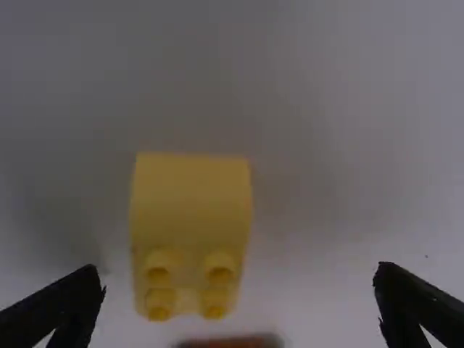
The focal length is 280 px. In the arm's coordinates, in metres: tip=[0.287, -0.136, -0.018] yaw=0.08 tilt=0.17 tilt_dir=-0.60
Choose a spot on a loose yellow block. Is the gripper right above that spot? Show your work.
Loose yellow block: pixel (190, 218)
Spot straight below the gripper: (239, 279)
Gap right in the image ≈ -0.013 m
Gap up in the image ≈ 0.033 m
Image right, in the arm's axes = (cos(yaw), sin(yaw)) = (cos(0.08), sin(0.08)) = (0.997, 0.080)
Image up, in the arm's axes = (-sin(yaw), cos(yaw)) = (-0.080, 0.997)
Move = gap right · image right + gap up · image up = -0.013 · (0.997, 0.080) + 0.033 · (-0.080, 0.997) = (-0.016, 0.032) m
New position = tip + move = (0.287, -0.136) + (-0.016, 0.032) = (0.271, -0.104) m
Length of the move = √((-0.016)² + 0.032²) = 0.036 m
Lined up (within 0.02 m)? 0.036 ≥ 0.02, so no
